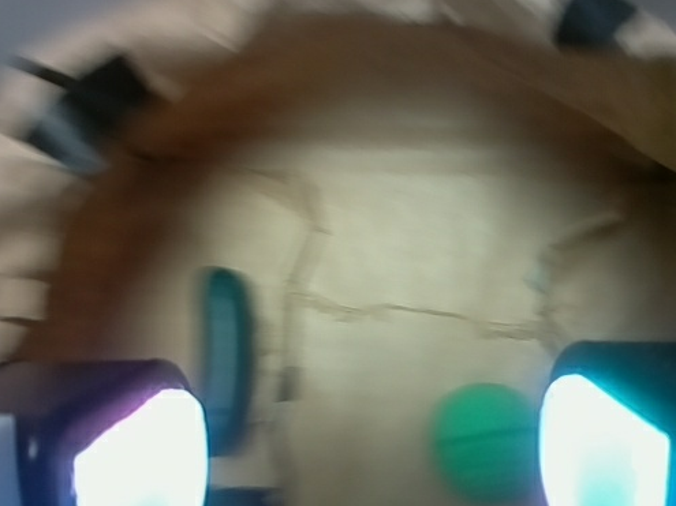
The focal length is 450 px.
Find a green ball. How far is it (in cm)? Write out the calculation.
Location: (484, 443)
Edge pixels: (484, 383), (484, 502)
Size in pixels = 502 - 383 = 119 px
True size ≈ 3.9 cm
Distance from the camera = focal length × true size / size in pixels = 450 × 3.9 / 119 = 14.7 cm
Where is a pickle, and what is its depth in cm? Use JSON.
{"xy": [224, 353], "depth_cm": 17.7}
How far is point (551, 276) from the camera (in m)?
0.181
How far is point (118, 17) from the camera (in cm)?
13.0
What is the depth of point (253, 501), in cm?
17.7
